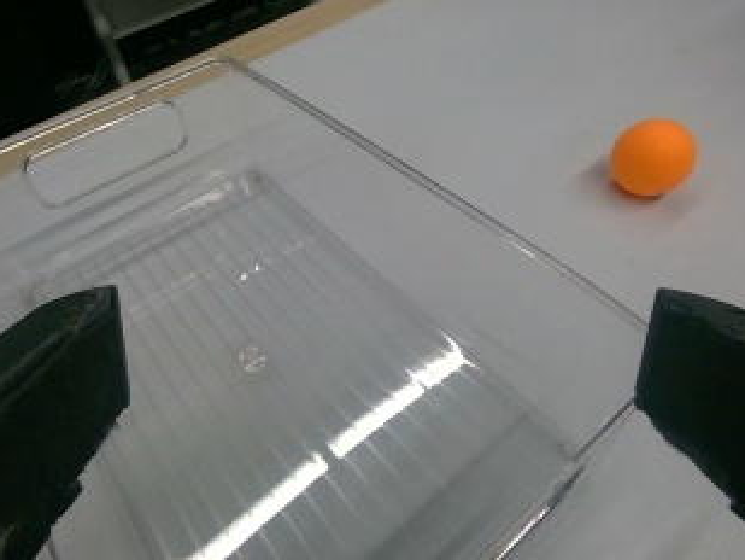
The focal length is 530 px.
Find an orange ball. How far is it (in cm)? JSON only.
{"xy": [654, 158], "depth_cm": 26.9}
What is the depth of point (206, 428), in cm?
22.8
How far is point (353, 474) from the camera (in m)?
0.209
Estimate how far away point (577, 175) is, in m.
0.313
